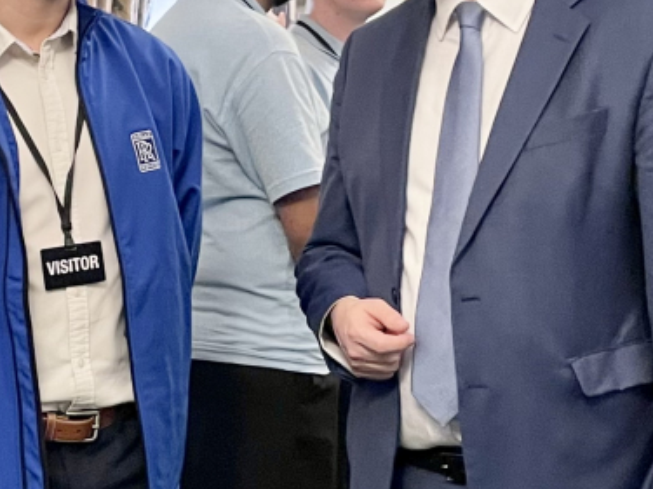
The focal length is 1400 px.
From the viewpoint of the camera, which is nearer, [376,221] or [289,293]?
[376,221]

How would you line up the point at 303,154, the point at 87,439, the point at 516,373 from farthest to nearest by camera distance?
the point at 303,154, the point at 87,439, the point at 516,373

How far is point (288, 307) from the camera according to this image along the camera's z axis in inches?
117

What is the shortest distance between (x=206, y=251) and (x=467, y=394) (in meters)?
1.14

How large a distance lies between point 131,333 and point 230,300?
0.73m

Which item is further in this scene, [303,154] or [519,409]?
[303,154]

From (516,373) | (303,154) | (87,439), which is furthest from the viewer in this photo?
(303,154)

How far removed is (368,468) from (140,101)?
0.74 meters

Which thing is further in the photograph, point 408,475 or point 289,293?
point 289,293

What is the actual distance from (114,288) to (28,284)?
0.14 meters

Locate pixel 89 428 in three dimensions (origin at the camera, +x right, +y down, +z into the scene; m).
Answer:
(-0.37, 0.29, 2.21)

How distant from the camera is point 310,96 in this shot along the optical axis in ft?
9.57

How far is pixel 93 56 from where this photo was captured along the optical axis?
2.33 meters

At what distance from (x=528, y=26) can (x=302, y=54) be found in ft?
4.49

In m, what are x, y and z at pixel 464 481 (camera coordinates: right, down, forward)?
(0.19, 0.33, 1.97)

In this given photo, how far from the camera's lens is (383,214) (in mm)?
2032

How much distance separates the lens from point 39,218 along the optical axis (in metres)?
2.22

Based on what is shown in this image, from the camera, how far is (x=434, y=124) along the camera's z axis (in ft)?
6.61

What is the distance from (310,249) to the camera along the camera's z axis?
224 centimetres

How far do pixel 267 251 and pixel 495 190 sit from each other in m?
1.10

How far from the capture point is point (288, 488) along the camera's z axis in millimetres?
3005

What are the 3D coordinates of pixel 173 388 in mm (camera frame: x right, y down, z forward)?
(-250, 235, 2300)

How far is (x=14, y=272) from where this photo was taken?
84.8 inches
